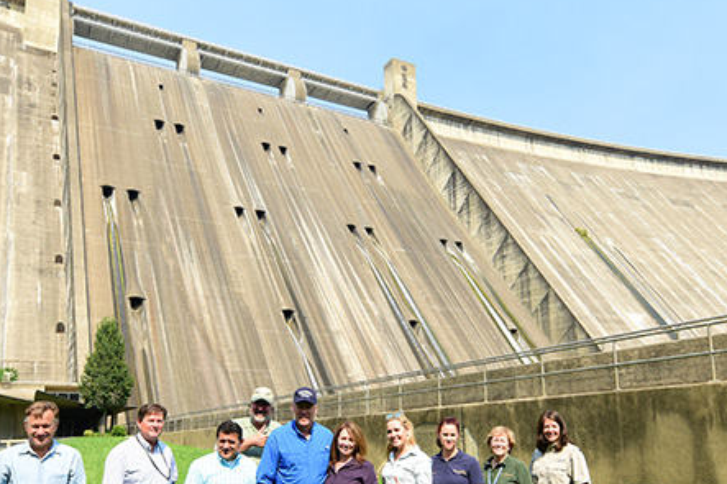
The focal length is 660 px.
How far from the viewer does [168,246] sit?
35.9m

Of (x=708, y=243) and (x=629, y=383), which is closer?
(x=629, y=383)

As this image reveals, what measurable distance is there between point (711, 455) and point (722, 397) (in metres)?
0.94

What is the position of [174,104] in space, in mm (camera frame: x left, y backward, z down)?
(12971, -46258, -9117)

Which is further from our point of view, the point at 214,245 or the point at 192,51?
the point at 192,51

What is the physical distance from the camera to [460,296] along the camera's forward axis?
4104cm

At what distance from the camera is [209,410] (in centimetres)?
2457

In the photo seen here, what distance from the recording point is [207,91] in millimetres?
49612

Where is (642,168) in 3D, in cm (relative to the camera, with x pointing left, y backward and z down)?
(-2767, -6723, -692)

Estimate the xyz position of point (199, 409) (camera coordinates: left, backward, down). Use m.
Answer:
(7.45, -28.78, 7.65)

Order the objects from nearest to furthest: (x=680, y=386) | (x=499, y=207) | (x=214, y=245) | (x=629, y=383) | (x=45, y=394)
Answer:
(x=680, y=386) → (x=629, y=383) → (x=45, y=394) → (x=214, y=245) → (x=499, y=207)

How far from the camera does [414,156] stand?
54.6 m

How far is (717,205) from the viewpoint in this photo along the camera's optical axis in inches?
2483

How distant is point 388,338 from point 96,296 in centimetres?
1521

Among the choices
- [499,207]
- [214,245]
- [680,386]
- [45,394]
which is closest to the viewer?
[680,386]

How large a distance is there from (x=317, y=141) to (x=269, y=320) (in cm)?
1910

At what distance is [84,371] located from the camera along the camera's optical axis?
2757 cm

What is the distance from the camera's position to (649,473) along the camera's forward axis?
11.1m

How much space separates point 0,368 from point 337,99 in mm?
38424

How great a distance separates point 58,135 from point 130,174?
4830 mm

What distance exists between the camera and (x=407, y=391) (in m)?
18.3

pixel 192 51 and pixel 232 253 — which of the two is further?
pixel 192 51

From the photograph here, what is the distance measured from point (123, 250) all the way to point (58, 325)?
19.1 ft
